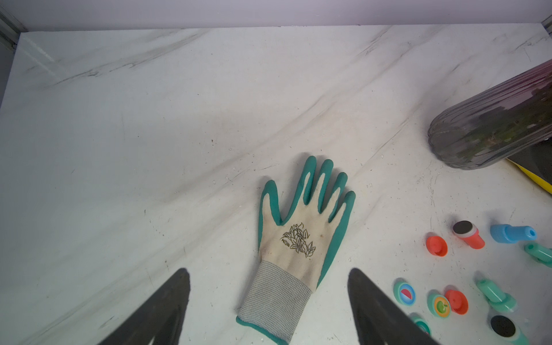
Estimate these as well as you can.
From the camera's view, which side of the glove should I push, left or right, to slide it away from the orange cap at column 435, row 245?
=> Right
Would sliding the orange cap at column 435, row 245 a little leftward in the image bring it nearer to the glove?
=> Yes
